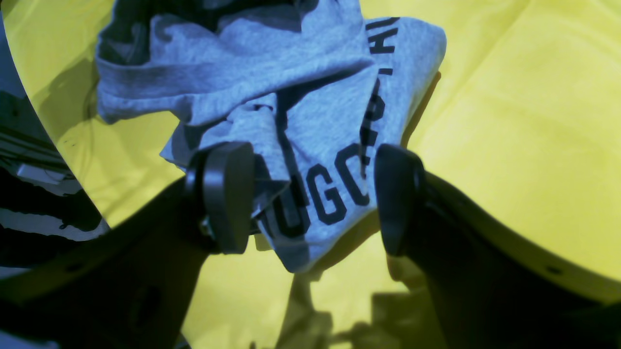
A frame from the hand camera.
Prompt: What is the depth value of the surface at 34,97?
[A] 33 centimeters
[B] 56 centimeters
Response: A

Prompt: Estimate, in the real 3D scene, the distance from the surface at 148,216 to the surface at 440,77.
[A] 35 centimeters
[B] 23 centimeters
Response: B

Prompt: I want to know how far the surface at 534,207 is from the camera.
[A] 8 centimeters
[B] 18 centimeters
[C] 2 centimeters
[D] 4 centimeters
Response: B

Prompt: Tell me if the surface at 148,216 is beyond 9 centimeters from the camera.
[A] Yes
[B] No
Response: B

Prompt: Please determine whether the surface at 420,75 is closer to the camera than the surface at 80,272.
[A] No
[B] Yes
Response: A

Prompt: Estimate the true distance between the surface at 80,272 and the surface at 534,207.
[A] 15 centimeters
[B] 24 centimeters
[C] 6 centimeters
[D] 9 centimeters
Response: B

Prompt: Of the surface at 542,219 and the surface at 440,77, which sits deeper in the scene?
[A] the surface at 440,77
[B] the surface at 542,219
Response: A

